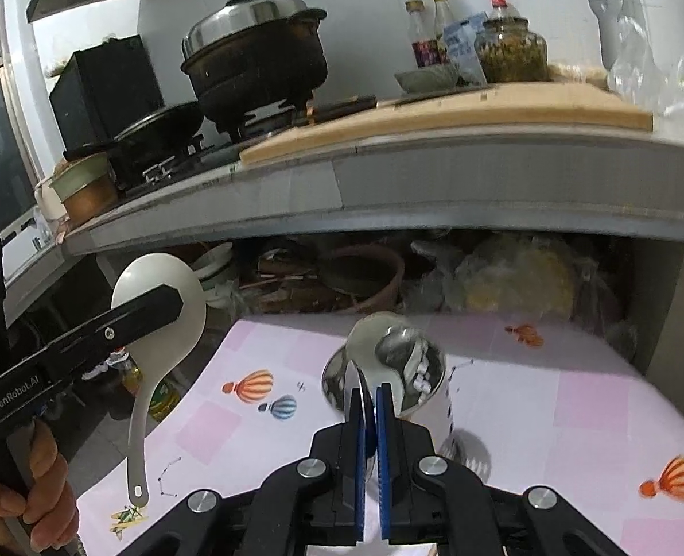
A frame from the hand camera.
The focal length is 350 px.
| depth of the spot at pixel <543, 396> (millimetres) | 362 |
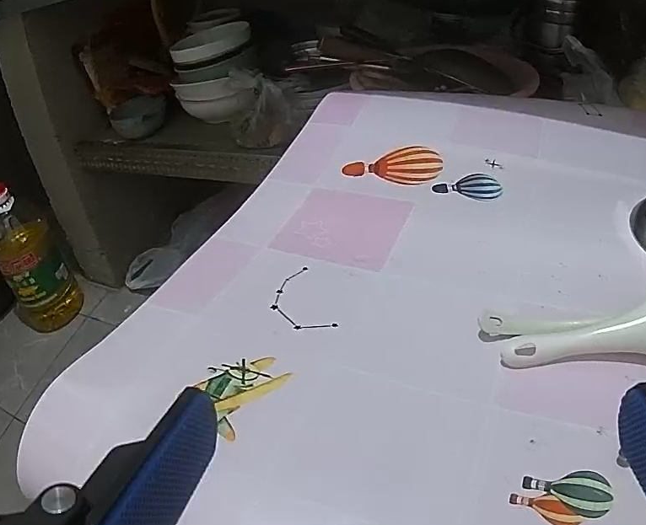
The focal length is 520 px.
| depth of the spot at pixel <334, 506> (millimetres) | 245 |
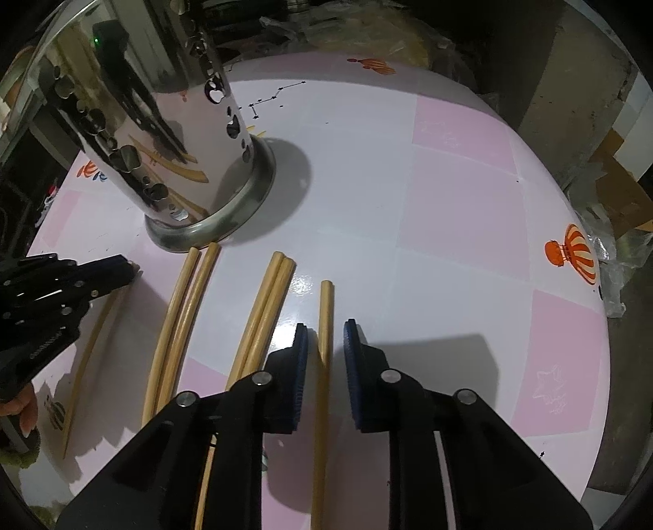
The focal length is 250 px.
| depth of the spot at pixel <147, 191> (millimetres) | 111 |
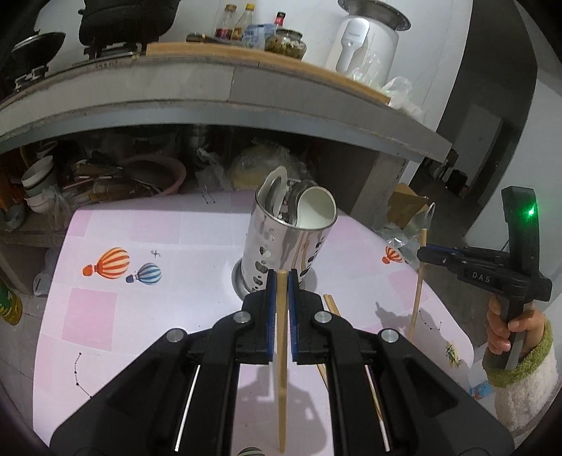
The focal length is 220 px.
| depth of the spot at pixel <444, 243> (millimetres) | 1707 |
